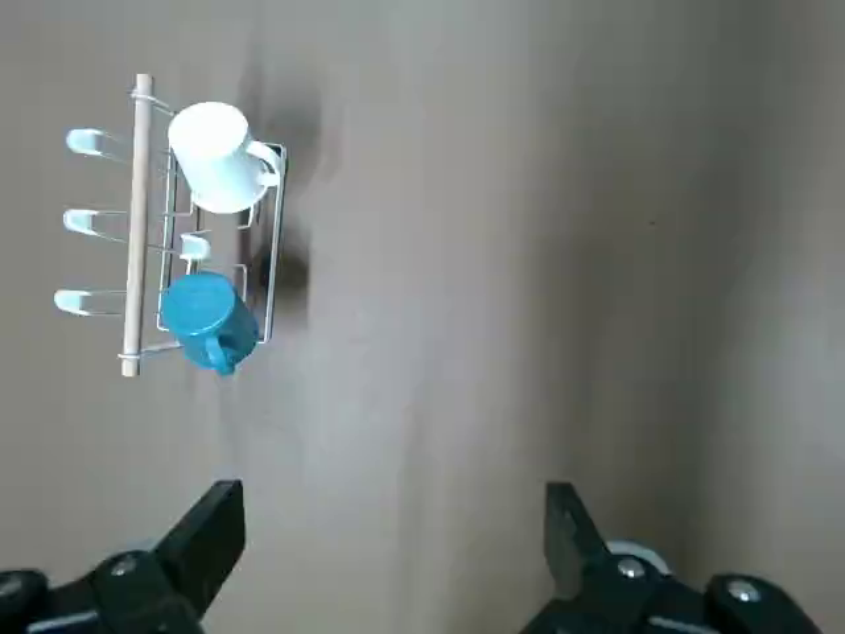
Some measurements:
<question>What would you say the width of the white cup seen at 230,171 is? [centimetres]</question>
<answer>~6.7 cm</answer>
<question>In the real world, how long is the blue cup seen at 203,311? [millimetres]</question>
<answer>~93 mm</answer>
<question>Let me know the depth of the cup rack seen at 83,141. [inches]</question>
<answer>~16.8 in</answer>
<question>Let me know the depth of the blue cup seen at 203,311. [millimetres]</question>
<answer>~447 mm</answer>
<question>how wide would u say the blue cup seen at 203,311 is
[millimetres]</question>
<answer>~63 mm</answer>
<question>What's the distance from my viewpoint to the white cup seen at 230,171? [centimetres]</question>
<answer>~43.8 cm</answer>
